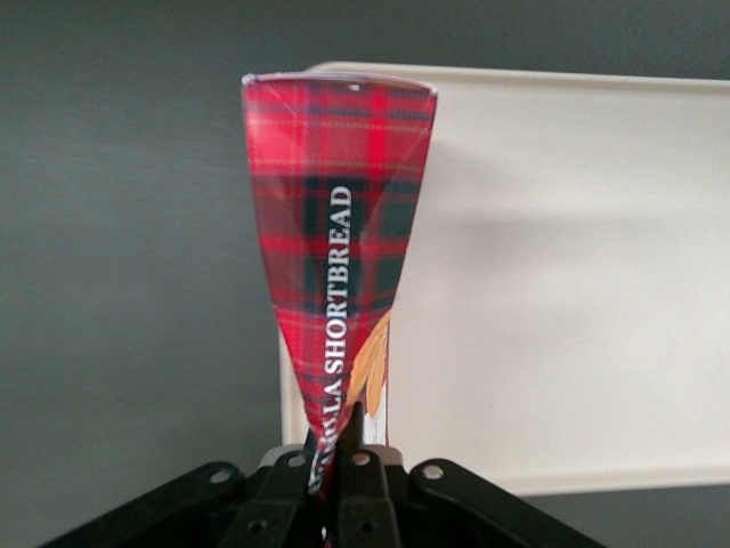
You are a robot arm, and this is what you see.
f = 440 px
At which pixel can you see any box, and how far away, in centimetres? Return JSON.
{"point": [339, 246], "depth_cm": 10.0}
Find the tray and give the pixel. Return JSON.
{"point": [570, 274]}
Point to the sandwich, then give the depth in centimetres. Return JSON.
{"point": null, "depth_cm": null}
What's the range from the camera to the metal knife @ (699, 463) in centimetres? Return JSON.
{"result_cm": null}
